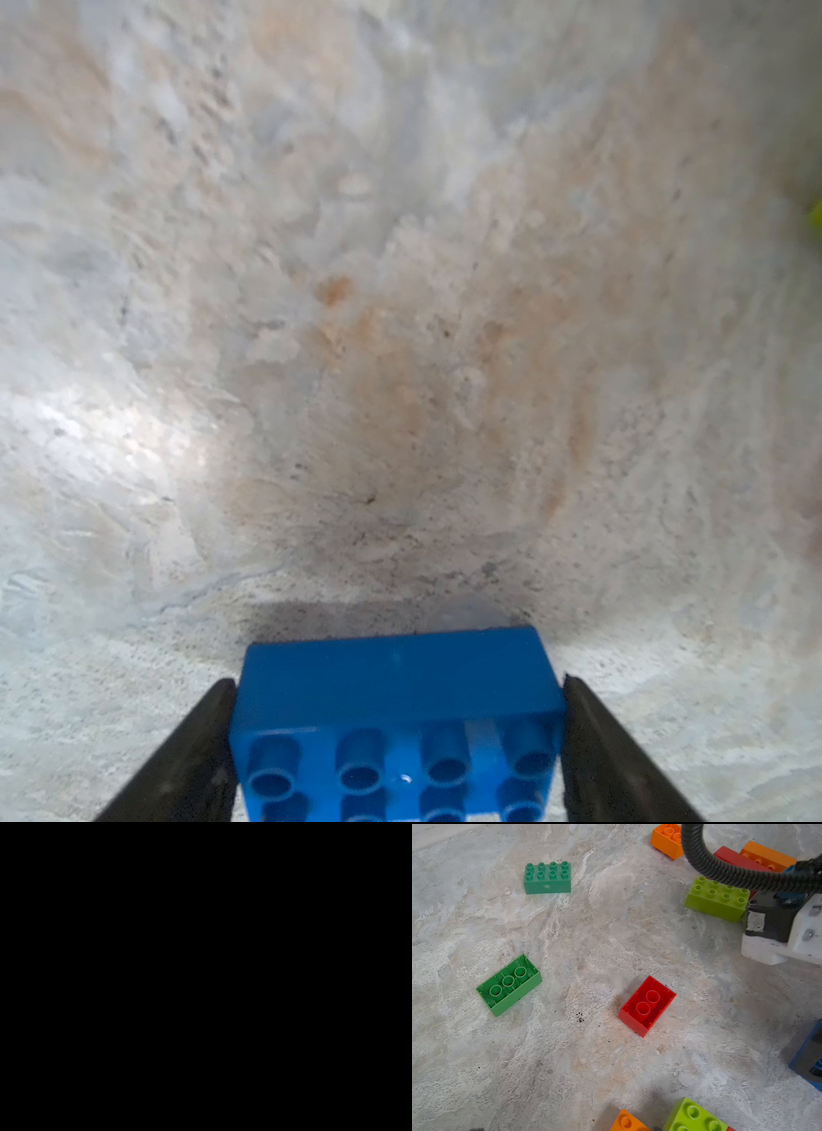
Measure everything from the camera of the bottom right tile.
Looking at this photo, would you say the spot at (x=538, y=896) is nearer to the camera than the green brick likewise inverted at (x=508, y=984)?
No.
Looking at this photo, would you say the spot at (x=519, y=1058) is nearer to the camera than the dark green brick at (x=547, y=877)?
Yes.
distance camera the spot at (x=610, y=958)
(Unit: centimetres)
28 centimetres.
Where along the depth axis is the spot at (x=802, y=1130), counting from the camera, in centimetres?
22 centimetres.
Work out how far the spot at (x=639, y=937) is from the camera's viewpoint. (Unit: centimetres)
30 centimetres.
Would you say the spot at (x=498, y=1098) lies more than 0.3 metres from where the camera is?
No.
